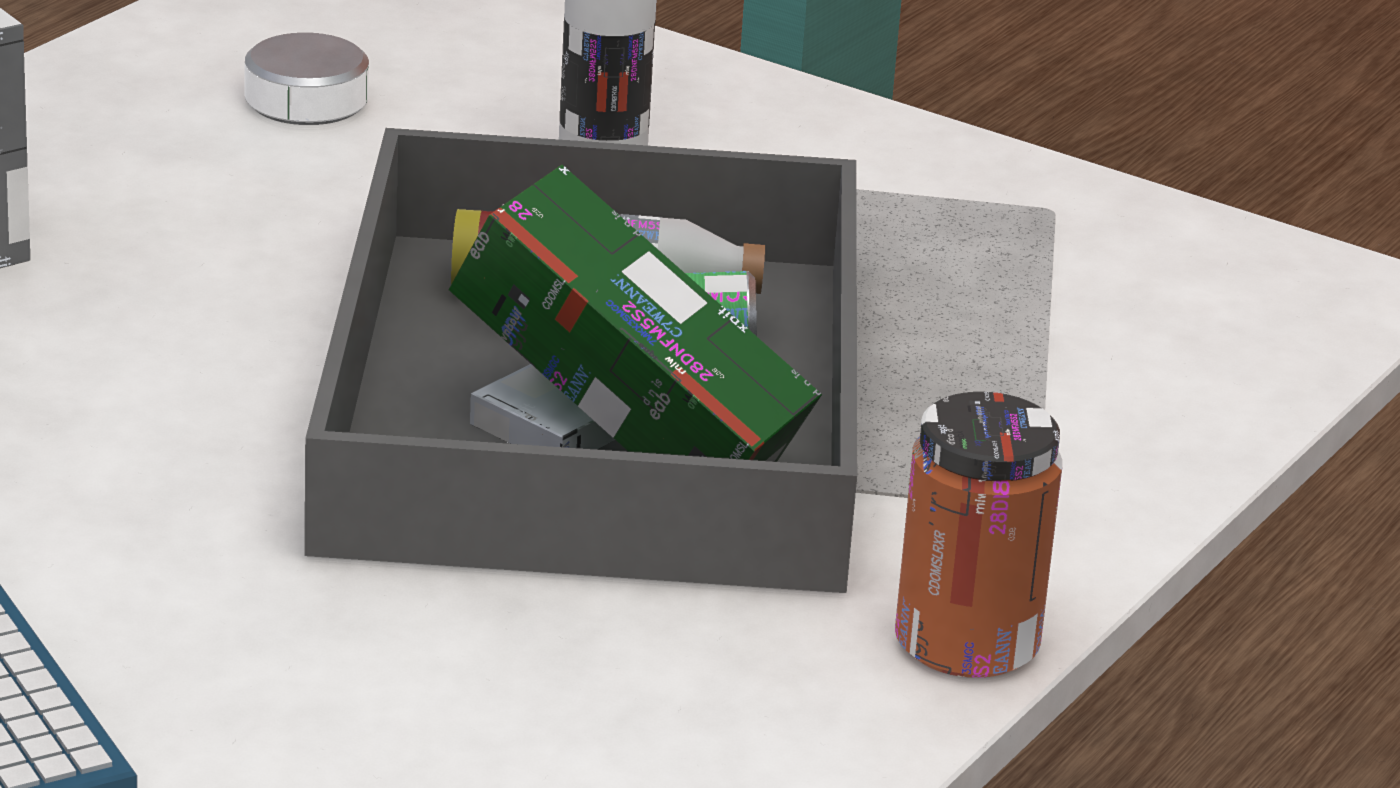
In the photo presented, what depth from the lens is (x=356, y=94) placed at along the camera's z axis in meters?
2.567

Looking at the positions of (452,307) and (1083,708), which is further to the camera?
(1083,708)

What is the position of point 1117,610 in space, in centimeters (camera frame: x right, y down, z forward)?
(23.1, 12.0, 207.5)

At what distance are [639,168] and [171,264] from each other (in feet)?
0.991

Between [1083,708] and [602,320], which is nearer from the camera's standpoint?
[602,320]

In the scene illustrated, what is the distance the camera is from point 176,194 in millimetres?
2456

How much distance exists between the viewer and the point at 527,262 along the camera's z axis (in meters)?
2.108

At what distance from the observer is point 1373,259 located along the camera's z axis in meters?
2.476

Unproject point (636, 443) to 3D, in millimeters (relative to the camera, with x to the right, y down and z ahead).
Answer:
(-36, 28, 2124)

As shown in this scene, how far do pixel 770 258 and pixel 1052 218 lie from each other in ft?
0.692

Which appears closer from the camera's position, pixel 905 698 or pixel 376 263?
pixel 905 698

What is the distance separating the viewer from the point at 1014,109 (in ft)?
14.090

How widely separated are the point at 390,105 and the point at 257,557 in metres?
0.601

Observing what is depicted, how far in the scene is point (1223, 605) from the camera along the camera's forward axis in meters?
3.378

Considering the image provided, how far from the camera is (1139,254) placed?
246.2 cm

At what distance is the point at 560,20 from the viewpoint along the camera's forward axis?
274.2cm

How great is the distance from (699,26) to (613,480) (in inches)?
96.78
